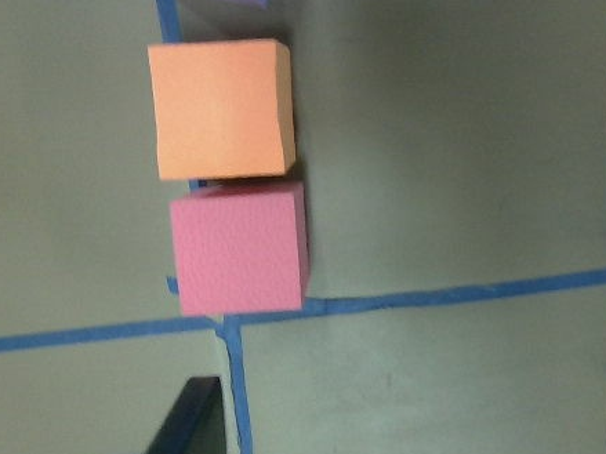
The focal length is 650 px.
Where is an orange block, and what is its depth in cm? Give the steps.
Location: (224, 94)
Endpoints: (218, 42), (226, 177)
Size in the image = √((226 - 218)² + (177 - 42)²) = 135 px
Physical size ≈ 6.2 cm
Distance from the camera = focal length × physical size / size in the image = 650 × 6.2 / 135 = 29.9 cm
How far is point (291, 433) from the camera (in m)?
0.40
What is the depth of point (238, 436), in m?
0.40
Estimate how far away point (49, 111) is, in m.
0.35
